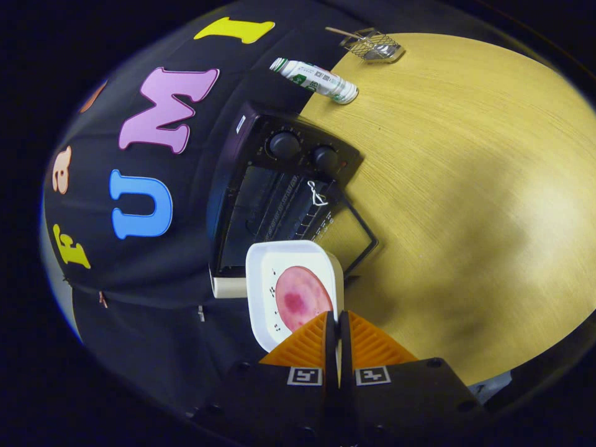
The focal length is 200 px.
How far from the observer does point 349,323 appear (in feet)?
0.372

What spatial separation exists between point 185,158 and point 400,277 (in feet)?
2.573

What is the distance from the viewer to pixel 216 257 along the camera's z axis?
0.363 meters

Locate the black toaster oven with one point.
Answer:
(260, 186)

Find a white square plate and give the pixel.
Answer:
(269, 274)

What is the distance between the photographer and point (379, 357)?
0.073 m

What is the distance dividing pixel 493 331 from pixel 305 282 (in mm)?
229

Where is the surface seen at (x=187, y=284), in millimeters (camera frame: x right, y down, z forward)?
(-535, 307, 814)

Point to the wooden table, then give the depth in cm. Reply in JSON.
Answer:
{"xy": [483, 186], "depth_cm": 15.0}

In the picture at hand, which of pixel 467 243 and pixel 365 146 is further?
pixel 365 146

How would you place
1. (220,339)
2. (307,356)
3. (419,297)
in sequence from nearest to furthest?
(307,356)
(419,297)
(220,339)

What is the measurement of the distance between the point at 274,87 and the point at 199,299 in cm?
99.0

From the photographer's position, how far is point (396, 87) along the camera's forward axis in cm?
24.9

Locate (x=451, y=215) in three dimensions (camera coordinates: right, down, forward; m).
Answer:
(0.175, -0.013, 0.187)

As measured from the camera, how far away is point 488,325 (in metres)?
0.120

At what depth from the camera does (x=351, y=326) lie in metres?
0.111

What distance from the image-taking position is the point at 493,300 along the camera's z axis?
0.125 meters

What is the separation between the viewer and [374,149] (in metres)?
0.295

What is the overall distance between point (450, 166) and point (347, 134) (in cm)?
22.2

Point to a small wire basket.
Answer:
(374, 45)

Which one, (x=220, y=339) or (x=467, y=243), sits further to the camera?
(x=220, y=339)
